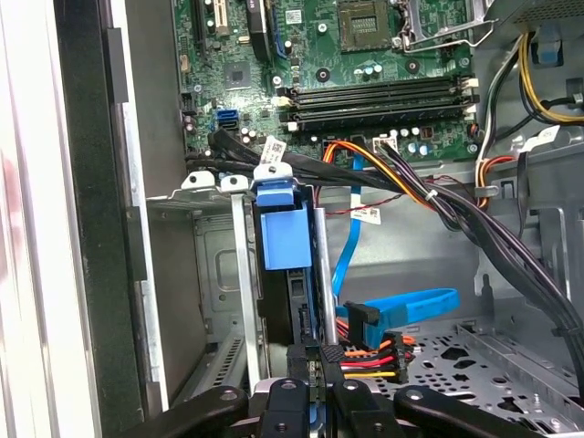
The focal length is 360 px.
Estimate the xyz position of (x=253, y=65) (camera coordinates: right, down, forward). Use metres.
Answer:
(-0.031, -0.132, 0.301)

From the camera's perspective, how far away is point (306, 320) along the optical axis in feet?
0.559

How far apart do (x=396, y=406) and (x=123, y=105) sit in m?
0.152

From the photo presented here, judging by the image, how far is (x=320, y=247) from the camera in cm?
17.4

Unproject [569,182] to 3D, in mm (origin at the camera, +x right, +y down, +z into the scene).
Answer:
(162, -23, 207)

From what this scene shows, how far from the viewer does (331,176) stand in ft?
0.800

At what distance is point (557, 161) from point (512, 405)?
0.143m

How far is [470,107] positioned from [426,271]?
14.1 cm

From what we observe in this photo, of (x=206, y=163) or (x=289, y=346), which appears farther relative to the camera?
(x=206, y=163)

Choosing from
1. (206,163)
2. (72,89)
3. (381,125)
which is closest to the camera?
(72,89)

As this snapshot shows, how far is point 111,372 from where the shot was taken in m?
0.149

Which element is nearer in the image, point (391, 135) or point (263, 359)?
point (263, 359)

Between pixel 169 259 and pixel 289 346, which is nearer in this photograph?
pixel 289 346

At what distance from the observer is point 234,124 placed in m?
0.297

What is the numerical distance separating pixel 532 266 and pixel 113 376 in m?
0.224

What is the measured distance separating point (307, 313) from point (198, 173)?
82 mm

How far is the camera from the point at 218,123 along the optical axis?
0.979 feet

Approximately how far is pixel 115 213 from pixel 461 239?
0.282 m

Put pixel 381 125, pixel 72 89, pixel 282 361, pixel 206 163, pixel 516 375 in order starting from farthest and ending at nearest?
pixel 381 125 > pixel 206 163 > pixel 516 375 > pixel 282 361 > pixel 72 89

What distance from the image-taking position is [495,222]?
0.751 ft

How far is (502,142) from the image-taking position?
30.6 cm

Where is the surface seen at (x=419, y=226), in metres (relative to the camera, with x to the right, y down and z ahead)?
(0.115, 0.003, 0.321)

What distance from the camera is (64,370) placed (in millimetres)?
329
